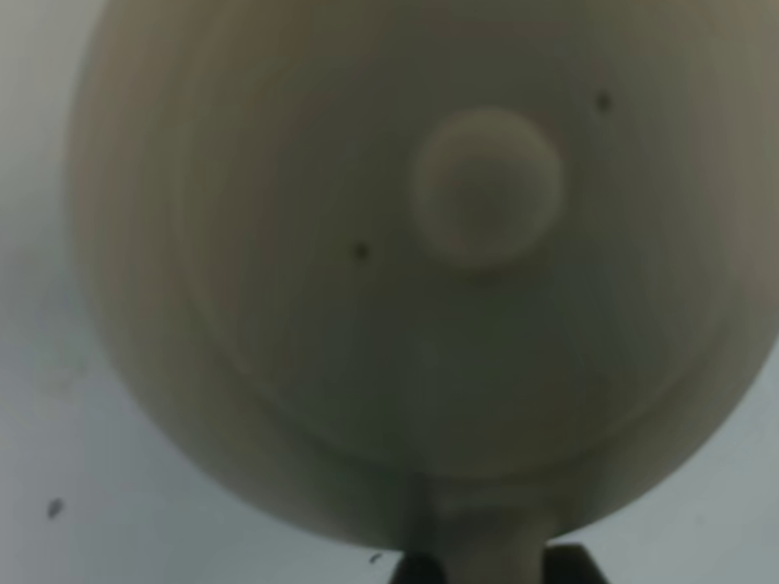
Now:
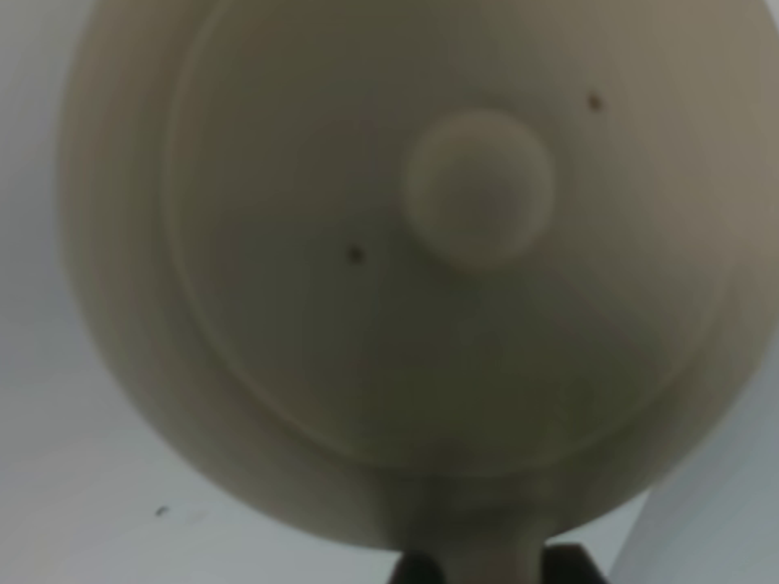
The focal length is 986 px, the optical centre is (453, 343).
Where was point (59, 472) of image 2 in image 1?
[275, 530]
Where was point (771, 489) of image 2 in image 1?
out of view
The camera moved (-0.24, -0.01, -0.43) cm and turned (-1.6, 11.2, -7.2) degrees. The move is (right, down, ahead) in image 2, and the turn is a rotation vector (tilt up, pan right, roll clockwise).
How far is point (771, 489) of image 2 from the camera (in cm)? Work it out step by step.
In image 1: out of view, so can't triangulate
Depth ≈ 46.9 cm
